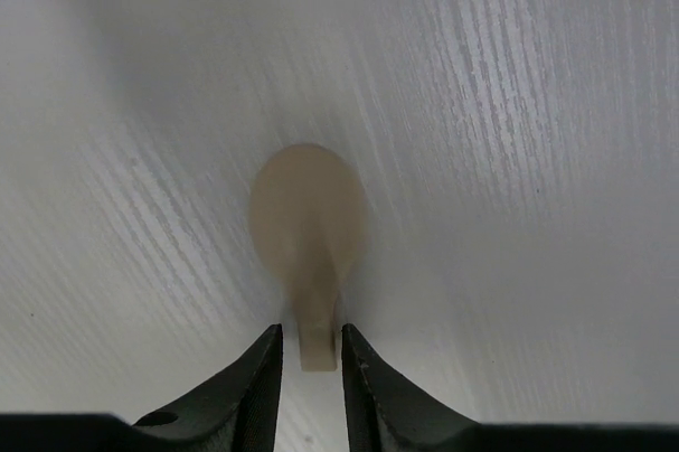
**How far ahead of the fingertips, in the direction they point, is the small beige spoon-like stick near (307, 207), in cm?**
1.7 centimeters

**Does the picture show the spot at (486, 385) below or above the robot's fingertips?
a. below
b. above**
a

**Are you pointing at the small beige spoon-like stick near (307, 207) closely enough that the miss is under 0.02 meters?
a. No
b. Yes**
a

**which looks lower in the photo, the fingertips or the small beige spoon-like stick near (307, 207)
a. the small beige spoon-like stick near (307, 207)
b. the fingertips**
b

